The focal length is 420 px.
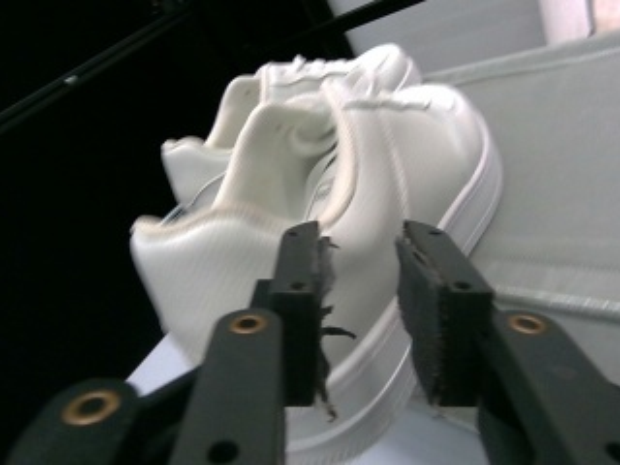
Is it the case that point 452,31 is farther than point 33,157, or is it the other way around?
point 452,31

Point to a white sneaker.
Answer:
(341, 192)

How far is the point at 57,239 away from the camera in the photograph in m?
1.129

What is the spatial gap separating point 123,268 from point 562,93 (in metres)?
1.221

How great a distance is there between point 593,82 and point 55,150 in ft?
3.892

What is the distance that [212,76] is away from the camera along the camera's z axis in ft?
4.497

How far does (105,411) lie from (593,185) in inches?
9.65

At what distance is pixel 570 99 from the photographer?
283 mm

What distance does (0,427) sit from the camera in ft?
3.567

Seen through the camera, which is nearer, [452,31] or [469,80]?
[469,80]

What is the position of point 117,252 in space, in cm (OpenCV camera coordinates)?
(-55.6, 5.9, 123.6)

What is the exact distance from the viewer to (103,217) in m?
1.201

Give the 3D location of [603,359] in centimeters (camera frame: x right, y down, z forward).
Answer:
(23.0, 9.9, 32.0)

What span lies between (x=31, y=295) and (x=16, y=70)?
21.97 inches

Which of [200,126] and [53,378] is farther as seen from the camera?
[200,126]

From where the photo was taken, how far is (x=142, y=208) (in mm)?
1273

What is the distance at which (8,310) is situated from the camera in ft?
3.526

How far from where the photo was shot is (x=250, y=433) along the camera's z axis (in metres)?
0.049
